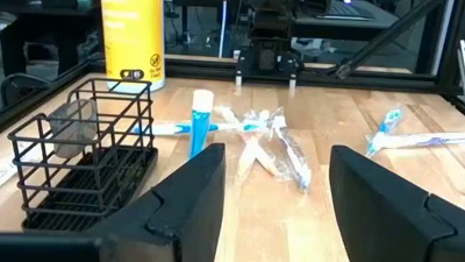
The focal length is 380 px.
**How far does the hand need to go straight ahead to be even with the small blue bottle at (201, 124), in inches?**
about 12.0 inches

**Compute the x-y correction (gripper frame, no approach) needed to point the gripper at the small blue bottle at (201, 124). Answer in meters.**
0.058 meters left, 0.127 meters down

